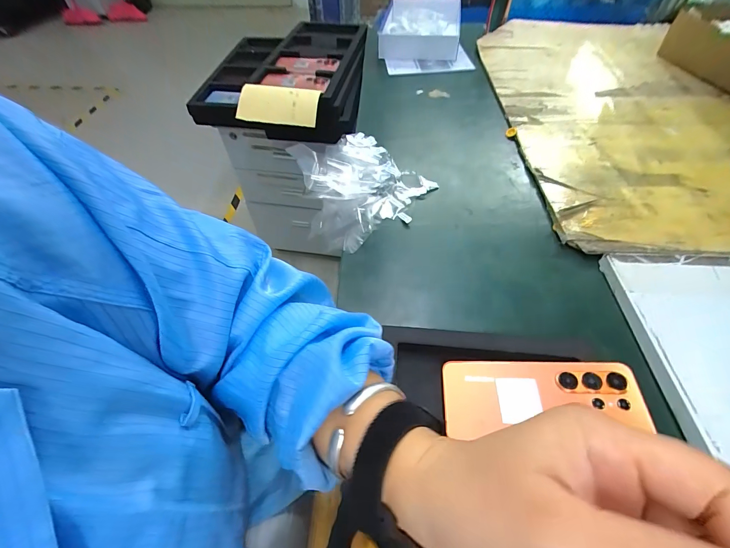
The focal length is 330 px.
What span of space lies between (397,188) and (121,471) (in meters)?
0.47

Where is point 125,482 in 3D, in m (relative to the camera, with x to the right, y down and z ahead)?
(-0.117, 0.103, 0.162)

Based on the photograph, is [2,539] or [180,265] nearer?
[2,539]

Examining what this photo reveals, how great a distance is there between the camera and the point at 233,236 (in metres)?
0.26

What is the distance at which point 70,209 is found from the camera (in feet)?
0.52

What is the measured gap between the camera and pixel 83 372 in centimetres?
14.8

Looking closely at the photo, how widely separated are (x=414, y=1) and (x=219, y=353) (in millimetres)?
1035

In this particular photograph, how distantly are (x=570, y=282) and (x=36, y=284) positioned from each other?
49.1 centimetres

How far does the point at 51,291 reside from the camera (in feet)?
0.49

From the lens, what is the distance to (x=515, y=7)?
1093 millimetres

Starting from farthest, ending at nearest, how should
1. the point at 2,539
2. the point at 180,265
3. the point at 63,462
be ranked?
the point at 180,265 → the point at 63,462 → the point at 2,539

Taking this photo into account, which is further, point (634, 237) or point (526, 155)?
point (526, 155)

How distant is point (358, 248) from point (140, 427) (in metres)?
0.34

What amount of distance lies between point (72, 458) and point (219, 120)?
2.866ft

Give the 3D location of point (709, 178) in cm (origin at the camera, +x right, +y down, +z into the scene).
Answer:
(55.4, -15.4, 53.0)

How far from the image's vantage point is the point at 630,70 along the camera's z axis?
2.586 ft

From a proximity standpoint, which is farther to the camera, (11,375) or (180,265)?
(180,265)

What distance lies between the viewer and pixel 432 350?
0.35 metres

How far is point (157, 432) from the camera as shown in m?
0.18

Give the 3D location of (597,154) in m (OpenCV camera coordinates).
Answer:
(0.403, -0.207, 0.572)

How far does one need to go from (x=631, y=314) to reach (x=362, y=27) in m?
0.93

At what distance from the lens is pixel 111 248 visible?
173 millimetres

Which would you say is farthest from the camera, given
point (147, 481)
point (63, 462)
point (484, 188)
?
point (484, 188)
